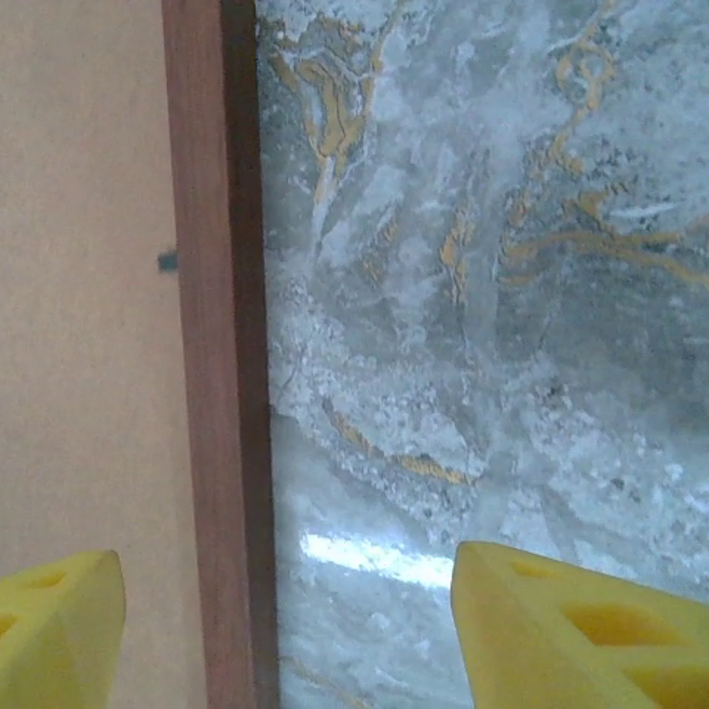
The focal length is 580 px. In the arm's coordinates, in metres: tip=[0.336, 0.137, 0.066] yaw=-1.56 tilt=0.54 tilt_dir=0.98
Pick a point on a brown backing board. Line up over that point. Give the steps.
Brown backing board: pixel (209, 33)
Going straight down, the gripper lands at: (381, 473)
Gap right in the picture ≈ -0.031 m
Gap up in the picture ≈ 0.099 m
Picture right, in the arm's axes = (cos(yaw), sin(yaw)) = (cos(-1.56), sin(-1.56)) = (0.011, -1.000)
Picture up, in the arm's axes = (-sin(yaw), cos(yaw)) = (1.000, 0.011)
Move = gap right × picture right + gap up × picture up = -0.031 × (0.011, -1.000) + 0.099 × (1.000, 0.011) = (0.099, 0.032) m
Goal = tip + move = (0.336, 0.137) + (0.099, 0.032) = (0.435, 0.169) m
Distance to move = √(0.099² + 0.032²) = 0.104 m
Lined up to begin with (within 0.02 m)? 0.104 ≥ 0.02, so no
